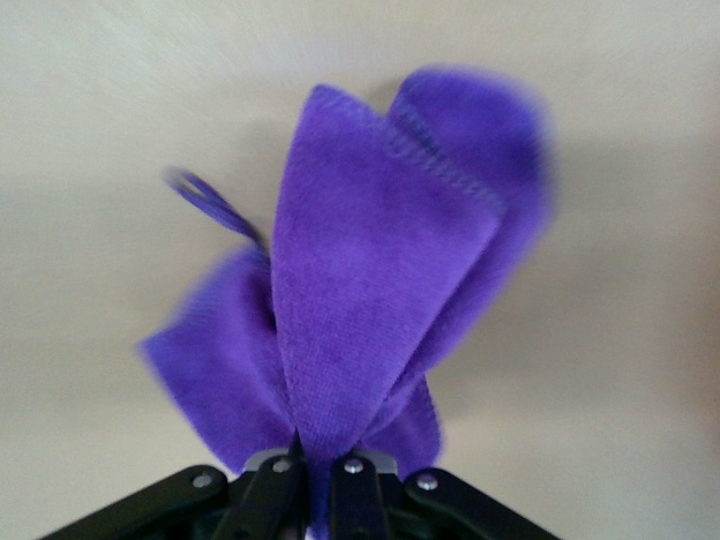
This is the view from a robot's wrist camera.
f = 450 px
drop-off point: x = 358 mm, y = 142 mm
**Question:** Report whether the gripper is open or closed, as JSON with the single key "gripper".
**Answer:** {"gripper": "closed"}

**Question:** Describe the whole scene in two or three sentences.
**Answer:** A black two-fingered gripper at the bottom of the view is pinching a purple cloth with stitched edges and a small hanging loop. The cloth fans out in folds above the fingertips, and parts of it are blurred. Behind it is a plain, out-of-focus beige surface.

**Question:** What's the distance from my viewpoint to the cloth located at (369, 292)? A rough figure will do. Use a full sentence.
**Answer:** The camera's distance to the cloth located at (369, 292) comes out to 15 cm.

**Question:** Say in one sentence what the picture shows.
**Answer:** The picture shows a purple cloth with a small loop held between the black fingers of a gripper, against a plain beige background.

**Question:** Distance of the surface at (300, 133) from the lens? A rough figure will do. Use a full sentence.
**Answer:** Seen from the camera, the surface at (300, 133) lies at a depth of 17 cm.

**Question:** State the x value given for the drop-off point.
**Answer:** 358 mm

